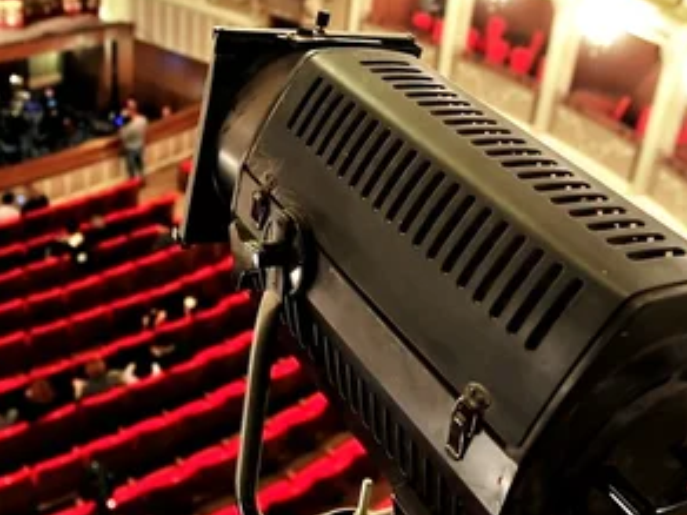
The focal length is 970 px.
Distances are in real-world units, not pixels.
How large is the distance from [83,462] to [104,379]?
0.88 meters

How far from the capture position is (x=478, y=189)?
4.42ft

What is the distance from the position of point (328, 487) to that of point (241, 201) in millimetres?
5655

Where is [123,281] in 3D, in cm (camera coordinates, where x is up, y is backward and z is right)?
(-23, -943, -216)

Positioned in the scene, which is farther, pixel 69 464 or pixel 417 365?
pixel 69 464

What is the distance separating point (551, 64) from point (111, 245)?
5.53m

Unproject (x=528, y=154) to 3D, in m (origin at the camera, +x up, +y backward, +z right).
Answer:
(0.16, -1.47, 0.28)

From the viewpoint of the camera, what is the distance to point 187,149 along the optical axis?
13115 mm

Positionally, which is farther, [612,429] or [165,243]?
[165,243]

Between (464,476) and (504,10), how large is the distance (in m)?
12.9

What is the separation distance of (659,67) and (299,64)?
454 inches

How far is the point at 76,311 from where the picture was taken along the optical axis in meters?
9.07

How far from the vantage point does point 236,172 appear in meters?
1.73

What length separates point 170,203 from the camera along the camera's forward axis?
34.4 ft

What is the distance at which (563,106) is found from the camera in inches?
456

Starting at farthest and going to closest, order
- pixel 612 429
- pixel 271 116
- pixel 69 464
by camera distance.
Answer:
pixel 69 464, pixel 271 116, pixel 612 429

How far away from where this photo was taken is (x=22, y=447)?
23.5ft

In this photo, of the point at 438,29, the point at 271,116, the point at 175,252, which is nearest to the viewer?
the point at 271,116

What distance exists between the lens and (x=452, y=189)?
1374 mm

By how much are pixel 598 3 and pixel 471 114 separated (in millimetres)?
9963

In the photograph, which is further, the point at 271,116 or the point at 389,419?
the point at 271,116

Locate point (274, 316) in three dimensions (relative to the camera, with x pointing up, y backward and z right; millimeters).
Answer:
(-86, -1440, -103)

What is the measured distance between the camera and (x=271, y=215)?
1.55 metres
